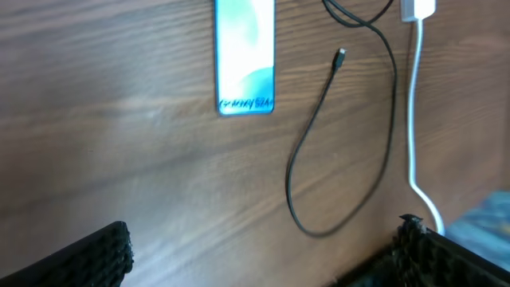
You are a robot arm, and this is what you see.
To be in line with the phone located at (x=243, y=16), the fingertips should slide 0.014 m left.
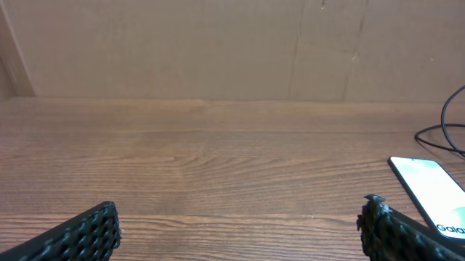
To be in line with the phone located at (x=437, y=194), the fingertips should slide 0.285 m right.
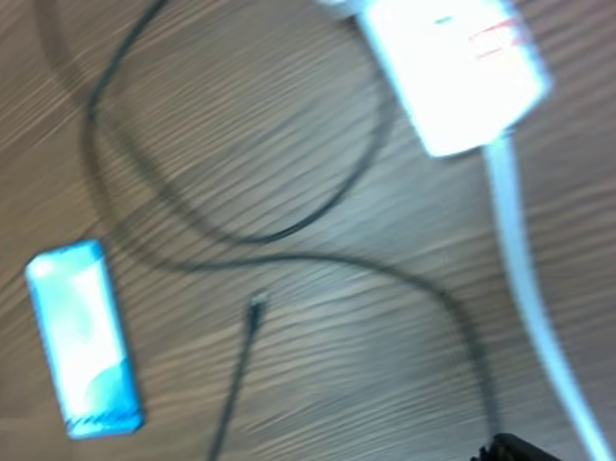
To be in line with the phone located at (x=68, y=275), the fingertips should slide 0.146 m left.
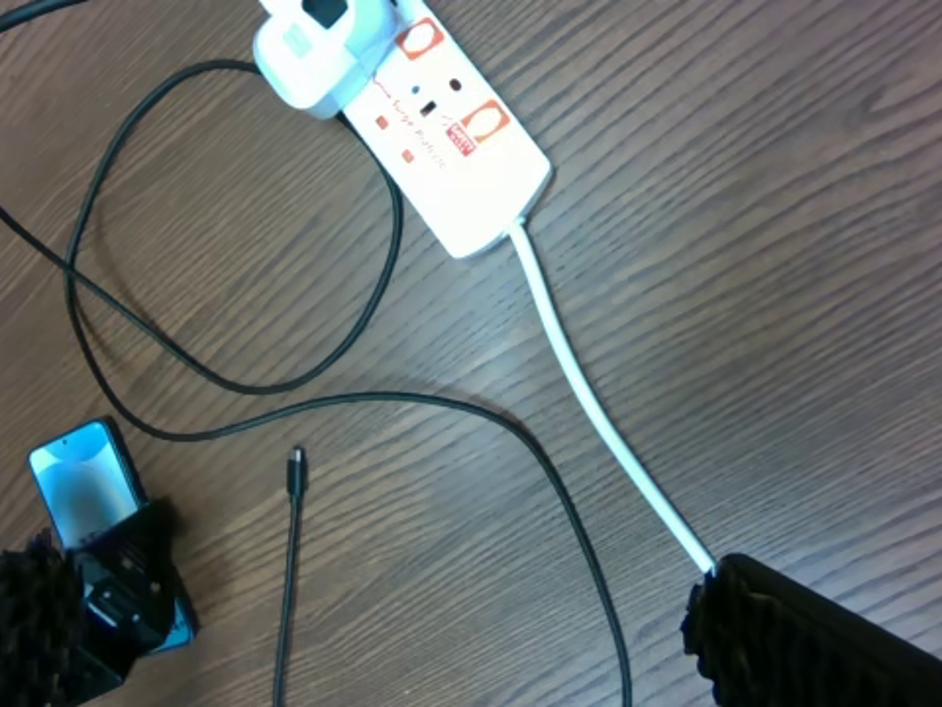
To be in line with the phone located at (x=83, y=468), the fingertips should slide 0.213 m left.
